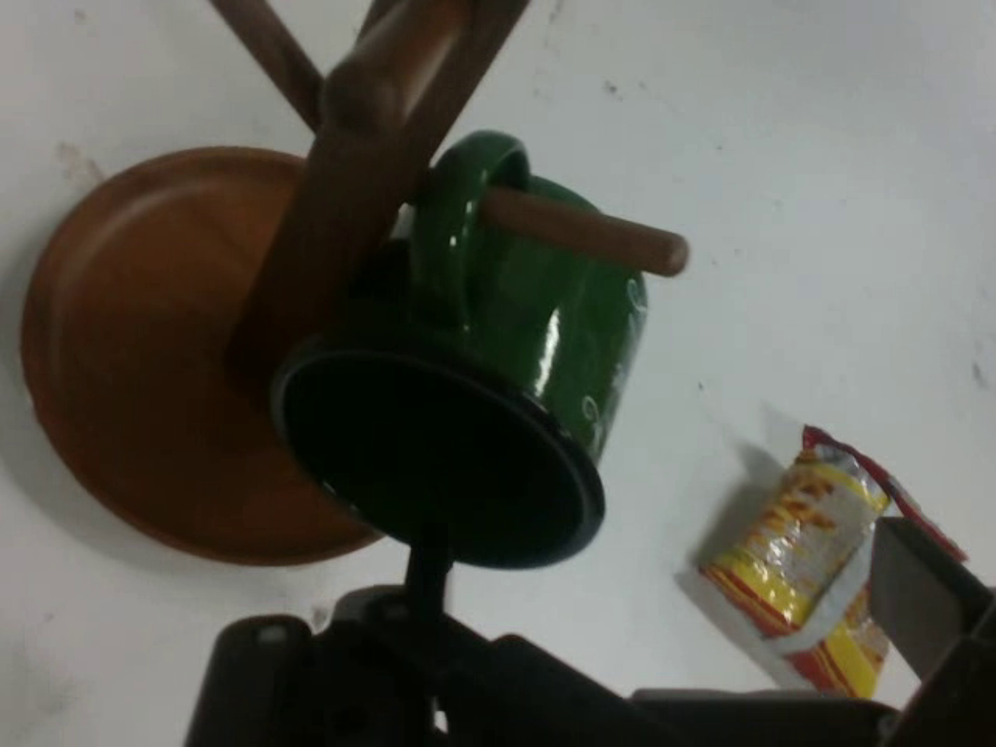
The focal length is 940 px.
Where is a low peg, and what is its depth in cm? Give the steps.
Location: (599, 235)
Edges: (483, 203), (687, 259)
Apparent size = sqrt((687 - 483)^2 + (259 - 203)^2) = 212 px
Physical size: about 4.6 cm
Distance = focal length * physical size / apparent size = 940 * 4.6 / 212 = 20.4 cm
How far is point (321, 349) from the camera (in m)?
0.224
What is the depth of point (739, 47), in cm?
50.4
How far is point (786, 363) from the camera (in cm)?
44.0
